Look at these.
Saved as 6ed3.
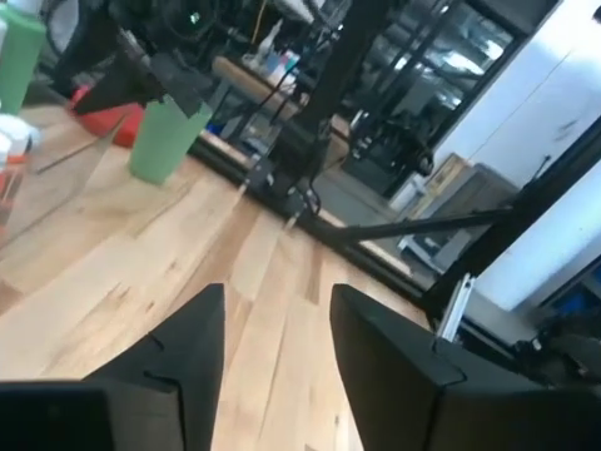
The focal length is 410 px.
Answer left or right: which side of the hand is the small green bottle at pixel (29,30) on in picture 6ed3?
left
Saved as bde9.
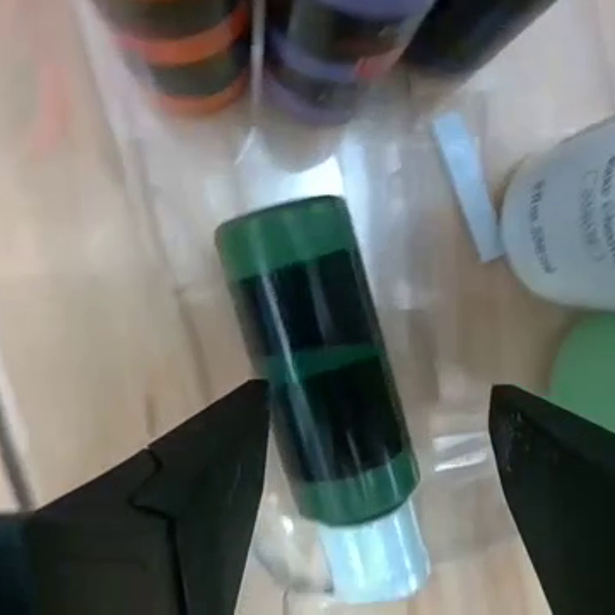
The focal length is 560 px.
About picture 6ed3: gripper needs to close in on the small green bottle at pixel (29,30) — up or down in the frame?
up
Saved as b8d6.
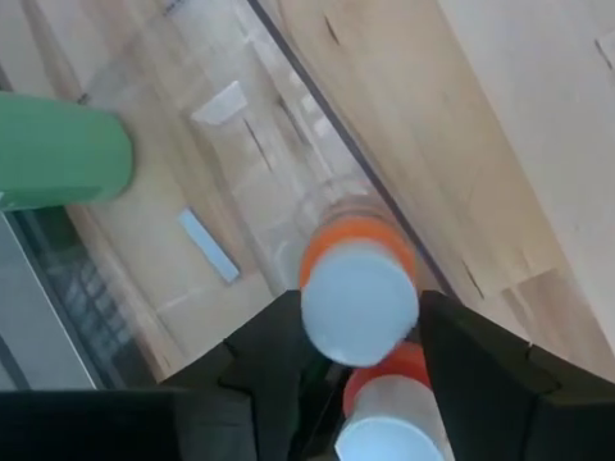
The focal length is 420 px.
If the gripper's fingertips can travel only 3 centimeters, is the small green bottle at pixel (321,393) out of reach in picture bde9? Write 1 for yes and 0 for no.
0
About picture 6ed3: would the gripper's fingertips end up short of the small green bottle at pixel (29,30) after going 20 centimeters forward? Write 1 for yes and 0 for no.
1
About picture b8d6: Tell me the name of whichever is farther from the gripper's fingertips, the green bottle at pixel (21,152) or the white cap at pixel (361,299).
green bottle
